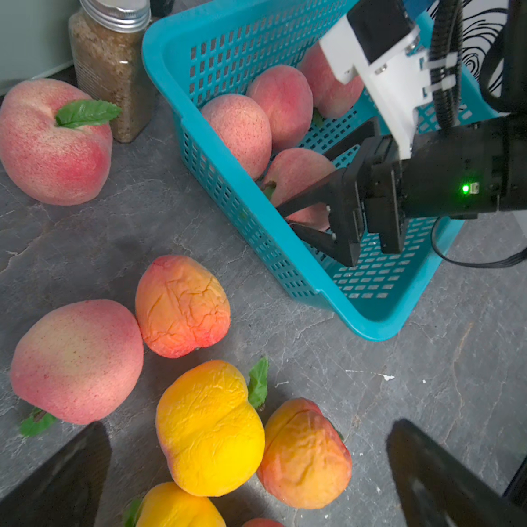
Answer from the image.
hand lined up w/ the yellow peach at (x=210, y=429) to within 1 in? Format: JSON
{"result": false}
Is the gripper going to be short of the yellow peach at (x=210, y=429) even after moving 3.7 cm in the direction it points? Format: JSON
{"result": true}
